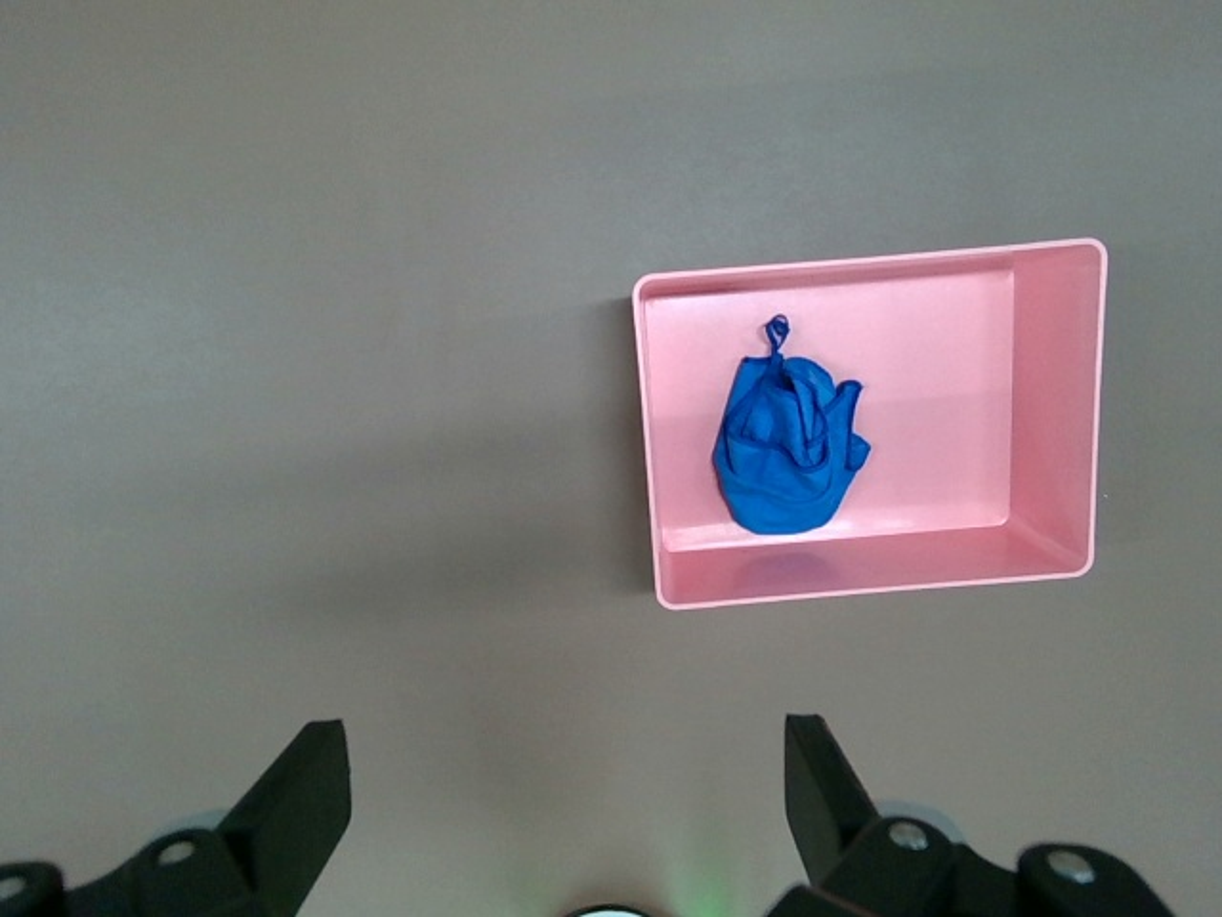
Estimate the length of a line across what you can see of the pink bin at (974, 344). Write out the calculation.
True size ~ 33.2 cm
Opposite edges: (646, 443), (1099, 406)
Size in pixels = sqrt((1099 - 646)**2 + (443 - 406)**2) = 455 px
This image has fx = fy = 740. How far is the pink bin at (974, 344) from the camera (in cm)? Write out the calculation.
Depth = focal length * true size / size in pixels = 740 * 33.2 / 455 = 54.0 cm
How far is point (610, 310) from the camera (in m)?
0.593
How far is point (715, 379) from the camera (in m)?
0.605
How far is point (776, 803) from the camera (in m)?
0.683
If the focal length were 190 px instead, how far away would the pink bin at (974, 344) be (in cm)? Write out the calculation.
Depth = focal length * true size / size in pixels = 190 * 33.2 / 455 = 13.9 cm
